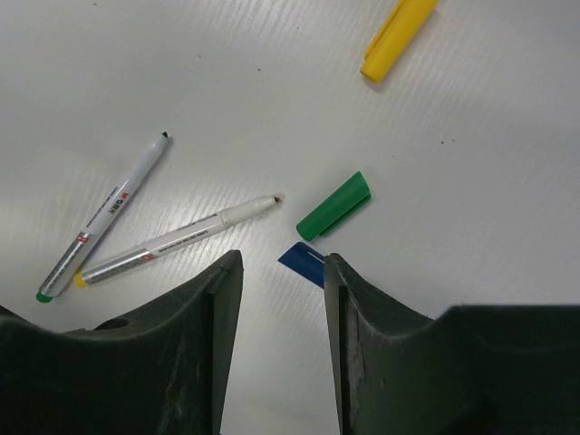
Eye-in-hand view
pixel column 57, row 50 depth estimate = 187 mm
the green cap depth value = 171 mm
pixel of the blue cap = column 301, row 260
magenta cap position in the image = not in this picture
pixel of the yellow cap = column 399, row 36
